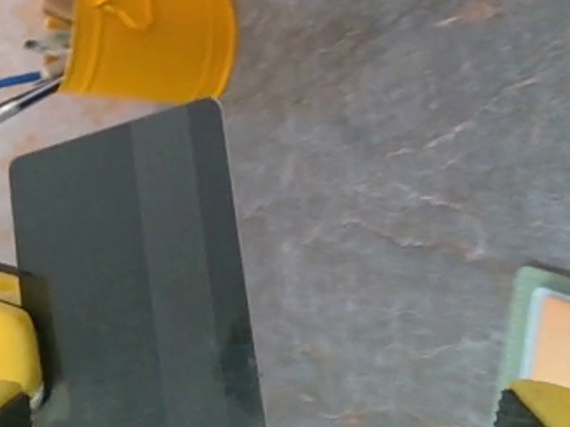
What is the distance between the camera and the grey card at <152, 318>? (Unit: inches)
Its depth is about 4.4 in.
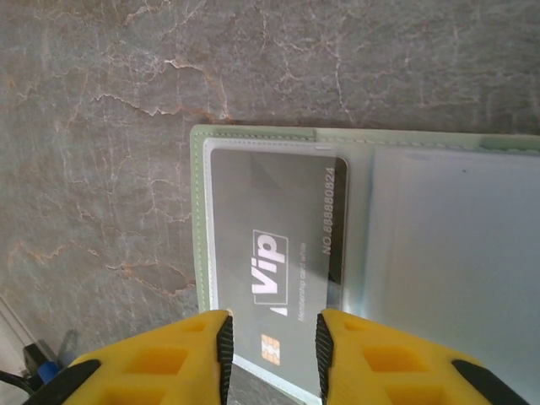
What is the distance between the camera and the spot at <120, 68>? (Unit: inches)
Its depth is about 6.3 in.
